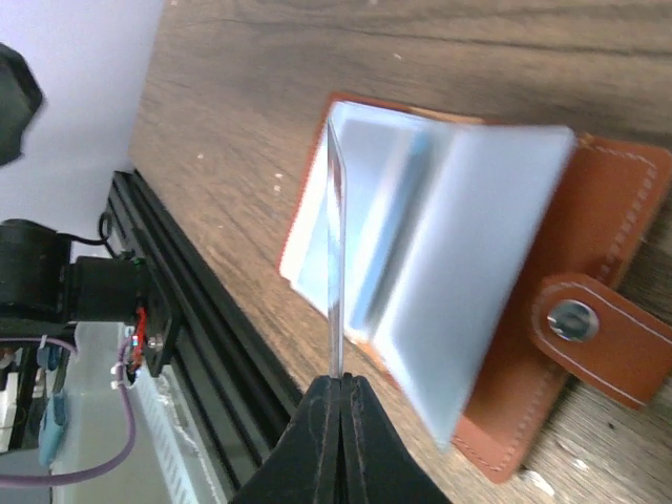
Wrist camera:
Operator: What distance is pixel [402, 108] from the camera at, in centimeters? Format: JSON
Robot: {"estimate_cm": 18.2}
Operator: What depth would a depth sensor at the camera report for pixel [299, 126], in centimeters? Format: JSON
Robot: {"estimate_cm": 24.6}
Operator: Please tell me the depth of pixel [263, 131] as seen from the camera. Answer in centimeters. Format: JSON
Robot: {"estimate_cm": 28.1}
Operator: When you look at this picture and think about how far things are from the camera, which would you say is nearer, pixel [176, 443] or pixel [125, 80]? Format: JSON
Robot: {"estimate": "pixel [176, 443]"}
